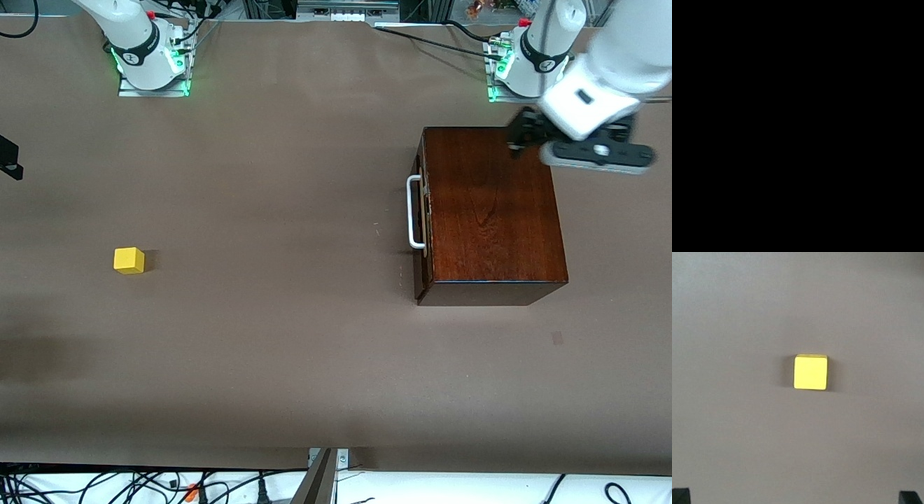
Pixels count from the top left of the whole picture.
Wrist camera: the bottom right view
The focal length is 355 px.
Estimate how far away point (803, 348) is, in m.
0.59
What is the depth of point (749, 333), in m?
0.59
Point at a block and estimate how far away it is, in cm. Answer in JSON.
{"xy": [810, 373], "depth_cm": 54.3}
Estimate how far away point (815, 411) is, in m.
0.61
